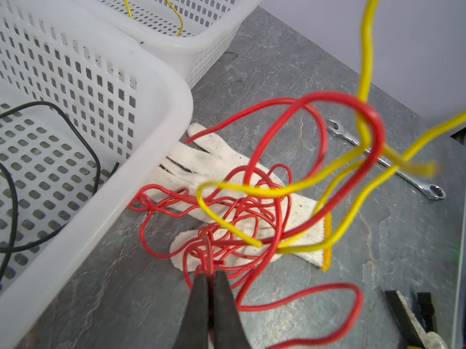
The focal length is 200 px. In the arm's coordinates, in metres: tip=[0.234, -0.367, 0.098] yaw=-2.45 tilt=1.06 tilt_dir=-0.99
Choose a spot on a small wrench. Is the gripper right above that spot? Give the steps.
Small wrench: at (434, 193)
Going straight down, the gripper lands at: (185, 298)
Gap right in the image: about 0.344 m
Gap up in the image: about 0.119 m
Image right, in the arm's axes = (cos(yaw), sin(yaw)) = (cos(-2.45), sin(-2.45)) = (-0.770, -0.638)
Image up, in the arm's axes = (-sin(yaw), cos(yaw)) = (0.638, -0.770)
Move = gap right * image right + gap up * image up = 0.344 * (-0.770, -0.638) + 0.119 * (0.638, -0.770) = (-0.189, -0.311) m
Goal = tip + move = (0.234, -0.367) + (-0.189, -0.311) = (0.045, -0.678) m
Length of the move = sqrt((-0.189)^2 + (-0.311)^2) = 0.364 m
Lined up (within 0.02 m)? 0.364 >= 0.02, so no
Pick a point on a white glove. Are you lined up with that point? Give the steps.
White glove: at (196, 167)
Going straight down, the gripper lands at: (185, 298)
Gap right in the image: about 0.004 m
Gap up in the image: about 0.113 m
Image right, in the arm's axes = (cos(yaw), sin(yaw)) = (cos(-2.45), sin(-2.45)) = (-0.770, -0.638)
Image up, in the arm's axes = (-sin(yaw), cos(yaw)) = (0.638, -0.770)
Move = gap right * image right + gap up * image up = 0.004 * (-0.770, -0.638) + 0.113 * (0.638, -0.770) = (0.069, -0.090) m
Goal = tip + move = (0.234, -0.367) + (0.069, -0.090) = (0.303, -0.457) m
Length of the move = sqrt(0.069^2 + (-0.090)^2) = 0.113 m
Lined up (within 0.02 m)? 0.113 >= 0.02, so no
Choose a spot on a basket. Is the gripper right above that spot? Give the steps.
Basket: at (4, 54)
Going straight down, the gripper lands at: (185, 298)
Gap right in the image: about -0.182 m
Gap up in the image: about 0.175 m
Image right, in the arm's axes = (cos(yaw), sin(yaw)) = (cos(-2.45), sin(-2.45)) = (-0.770, -0.638)
Image up, in the arm's axes = (-sin(yaw), cos(yaw)) = (0.638, -0.770)
Move = gap right * image right + gap up * image up = -0.182 * (-0.770, -0.638) + 0.175 * (0.638, -0.770) = (0.252, -0.019) m
Goal = tip + move = (0.234, -0.367) + (0.252, -0.019) = (0.486, -0.386) m
Length of the move = sqrt(0.252^2 + (-0.019)^2) = 0.253 m
Lined up (within 0.02 m)? 0.253 >= 0.02, so no
